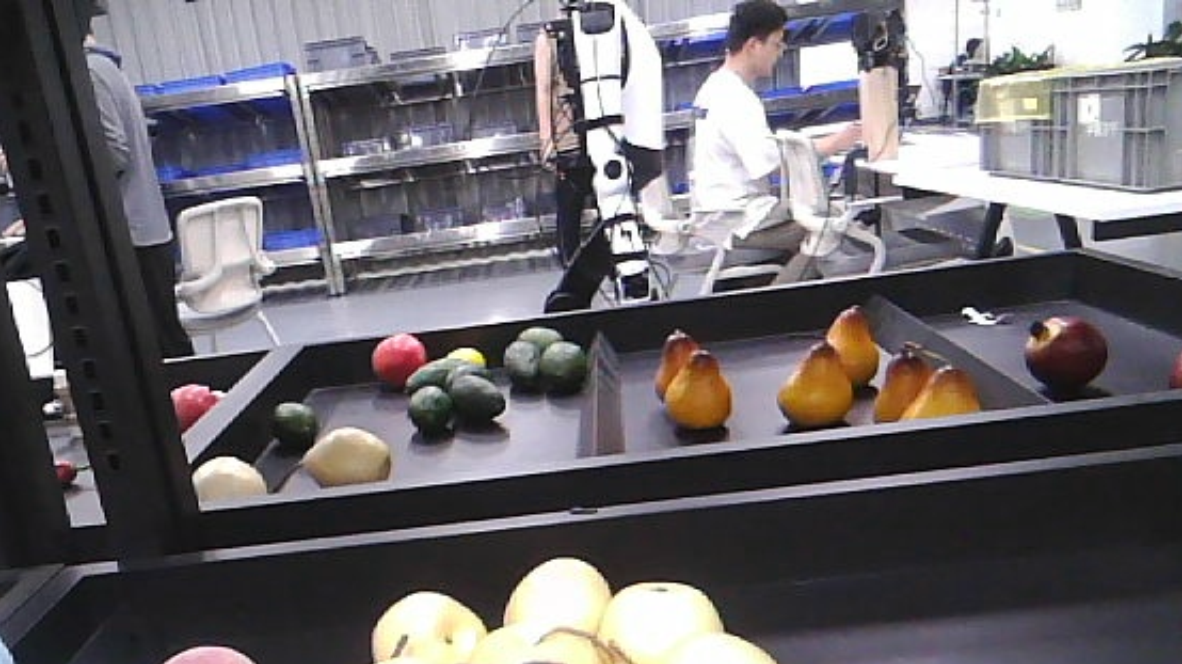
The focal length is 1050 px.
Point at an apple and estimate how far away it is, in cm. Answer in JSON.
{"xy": [1067, 351], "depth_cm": 109.7}
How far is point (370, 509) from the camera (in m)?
0.913
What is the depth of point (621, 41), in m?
2.217
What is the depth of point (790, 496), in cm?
78.4
